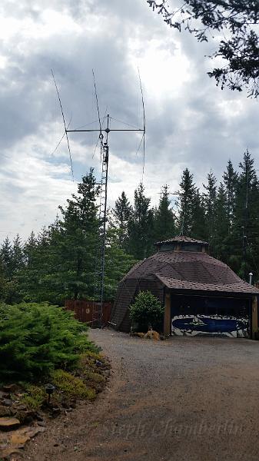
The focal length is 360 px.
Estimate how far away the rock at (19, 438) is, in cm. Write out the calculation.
Edge pixels: (10, 439), (29, 439)
True size: about 26.4 cm
Apparent size = 29 - 10 = 19 px
Distance from the camera = focal length * true size / apparent size = 360 * 26.4 / 19 = 500.2 cm
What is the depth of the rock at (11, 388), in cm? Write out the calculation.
Edge pixels: (1, 389), (19, 387)
True size: about 31.3 cm
Apparent size = sqrt((19 - 1)^2 + (389 - 387)^2) = 18 px
Distance from the camera = focal length * true size / apparent size = 360 * 31.3 / 18 = 626.0 cm
